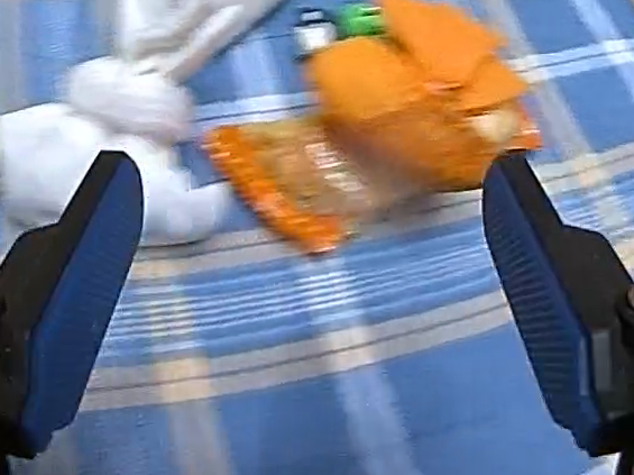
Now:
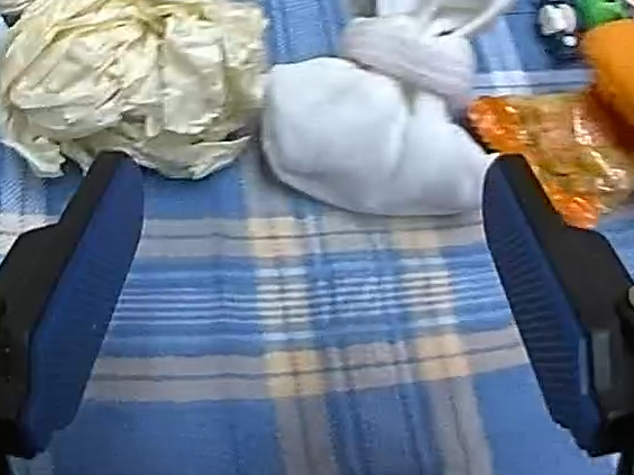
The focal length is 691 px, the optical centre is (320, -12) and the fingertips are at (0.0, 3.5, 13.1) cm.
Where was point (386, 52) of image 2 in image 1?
[82, 96]
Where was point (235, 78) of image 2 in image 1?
out of view
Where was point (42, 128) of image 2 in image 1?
out of view
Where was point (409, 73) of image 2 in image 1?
[104, 115]
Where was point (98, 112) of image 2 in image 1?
out of view
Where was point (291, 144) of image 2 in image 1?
[13, 187]
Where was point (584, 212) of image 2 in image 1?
[327, 235]
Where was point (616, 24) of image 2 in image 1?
[354, 41]
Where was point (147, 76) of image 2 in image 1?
out of view
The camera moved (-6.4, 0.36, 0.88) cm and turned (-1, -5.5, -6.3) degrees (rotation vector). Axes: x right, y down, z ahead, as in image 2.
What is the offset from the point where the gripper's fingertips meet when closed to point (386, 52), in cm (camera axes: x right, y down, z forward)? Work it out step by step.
In image 1: (82, 96)
Lens distortion: large, but it has little effect on this depth
With the camera's turn undone = (82, 96) rotated by (1, 5.5, 6.3) degrees = (145, 58)
Disparity in x = 145 - 386 = -241 px
Pixels from centre = 145 - 320 = -175 px
Depth = (focal length · move right - pixels from centre · move ahead) / disparity = (691 · (-6.4) - (-175) · 0.88) / (-241) = (-4422.4 - (-154)) / (-241) = -4268.4 / (-241) = 17.7 cm
Right of the camera = (x - centre x) · depth / focal length = (386 - 320) · 17.7 / 691 = 1.7 cm
Down from the camera = (y - centre y) · depth / focal length = (52 - (-12)) · 17.7 / 691 = 1.6 cm
From the fingertips = (right, down, depth) - fingertips = (1.7, 1.6, 17.7) - (0.0, 3.5, 13.1) = (1.7, -1.9, 4.6) cm
Between the fingers? no
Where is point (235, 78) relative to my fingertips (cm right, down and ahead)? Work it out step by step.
In image 1: out of view, so can't triangulate
Estimated depth ≈ 16.1 cm
Right of the camera = (x - centre x) · depth / focal length = (235 - 320) · 16.1 / 691 = -2.0 cm
Down from the camera = (y - centre y) · depth / focal length = (78 - (-12)) · 16.1 / 691 = 2.1 cm
From the fingertips = (right, down, depth) - fingertips = (-2.0, 2.1, 16.1) - (0.0, 3.5, 13.1) = (-2.0, -1.4, 3.0) cm
Between the fingers? no
